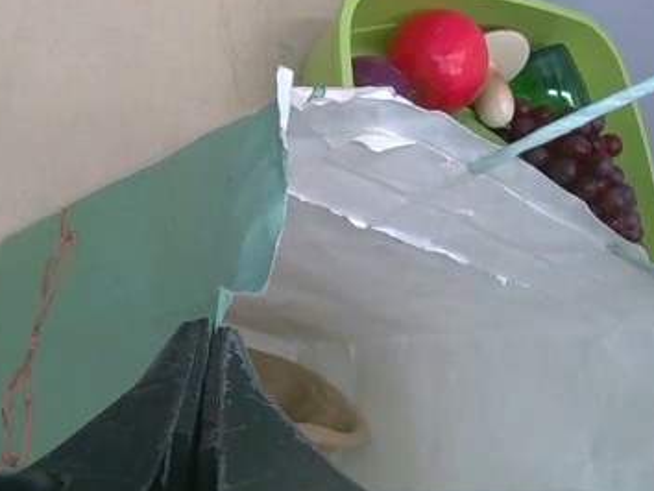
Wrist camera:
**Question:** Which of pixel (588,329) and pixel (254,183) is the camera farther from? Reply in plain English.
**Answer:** Pixel (588,329).

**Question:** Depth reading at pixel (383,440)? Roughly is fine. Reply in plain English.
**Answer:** It's about 39 cm away.

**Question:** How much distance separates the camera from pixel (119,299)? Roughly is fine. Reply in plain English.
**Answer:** About 21 cm from the camera.

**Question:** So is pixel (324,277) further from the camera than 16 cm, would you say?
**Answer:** Yes

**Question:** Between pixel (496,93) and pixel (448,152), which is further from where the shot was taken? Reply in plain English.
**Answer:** That would be pixel (496,93).

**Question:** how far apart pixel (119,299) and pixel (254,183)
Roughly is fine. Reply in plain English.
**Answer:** 7 cm or so.

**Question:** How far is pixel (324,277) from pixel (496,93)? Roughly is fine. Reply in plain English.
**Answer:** Best guess: 33 cm.

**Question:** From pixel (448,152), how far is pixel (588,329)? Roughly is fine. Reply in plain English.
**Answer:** Around 14 cm, point to point.

